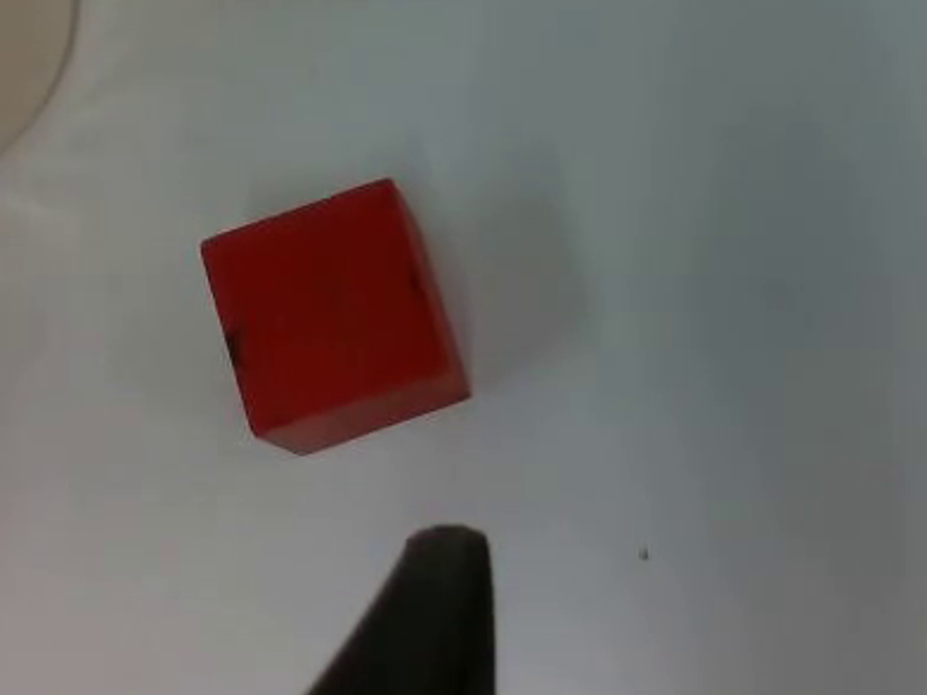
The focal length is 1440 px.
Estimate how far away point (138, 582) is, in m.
0.377
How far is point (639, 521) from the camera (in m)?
0.373
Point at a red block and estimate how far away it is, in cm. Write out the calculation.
Location: (329, 306)
Edge pixels: (231, 354), (435, 286)
Apparent size = sqrt((435 - 231)^2 + (354 - 286)^2) = 215 px
Physical size: about 5.0 cm
Distance = focal length * physical size / apparent size = 1440 * 5.0 / 215 = 33.5 cm
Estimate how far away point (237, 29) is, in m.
0.413
